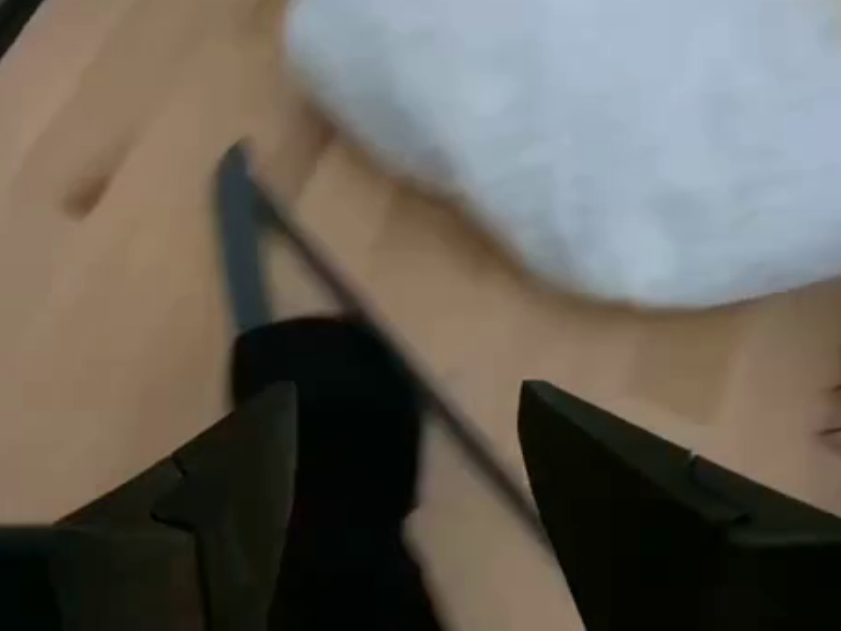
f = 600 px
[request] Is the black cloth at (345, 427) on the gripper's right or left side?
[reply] left
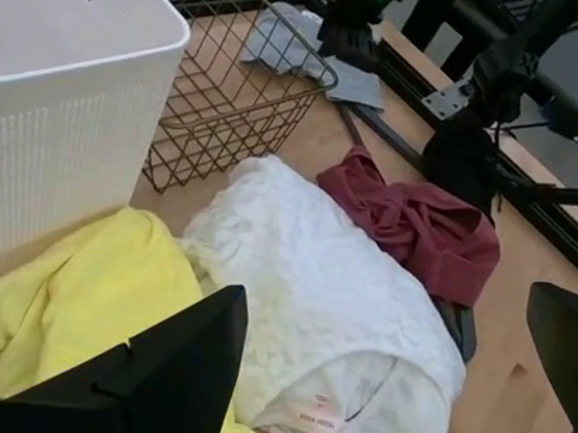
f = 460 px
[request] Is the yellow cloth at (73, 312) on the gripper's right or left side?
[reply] left
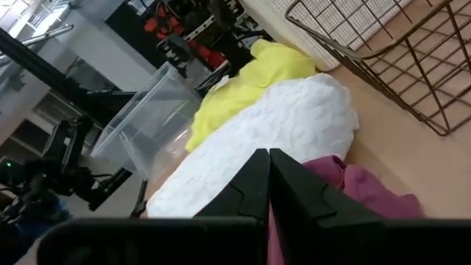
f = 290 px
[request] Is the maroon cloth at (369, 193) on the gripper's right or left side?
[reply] right
